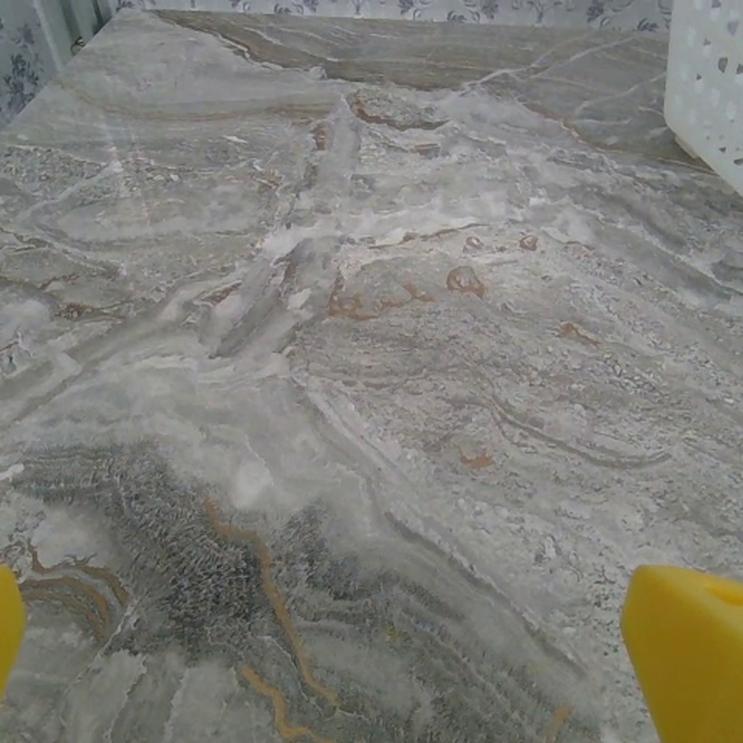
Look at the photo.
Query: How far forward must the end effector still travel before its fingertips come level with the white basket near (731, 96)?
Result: Looks like 6.8 in.
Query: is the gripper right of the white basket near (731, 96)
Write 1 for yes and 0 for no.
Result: 0
